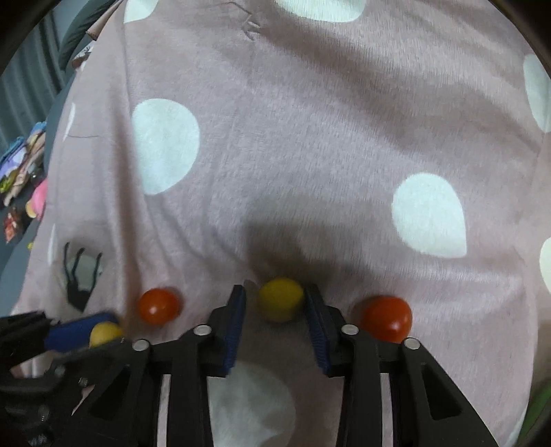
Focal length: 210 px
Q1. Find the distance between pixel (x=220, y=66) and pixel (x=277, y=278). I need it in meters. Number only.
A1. 0.151

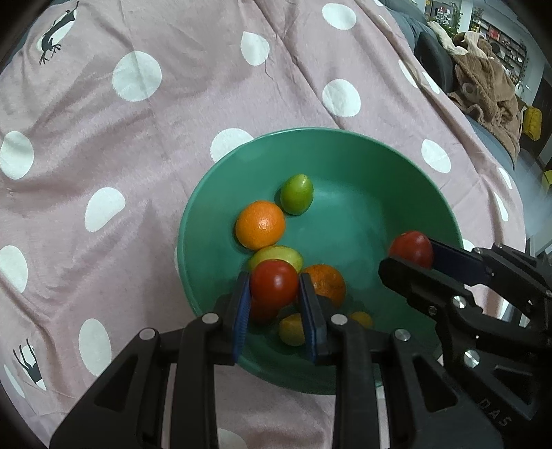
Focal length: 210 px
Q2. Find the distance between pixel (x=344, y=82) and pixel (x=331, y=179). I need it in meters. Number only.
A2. 0.204

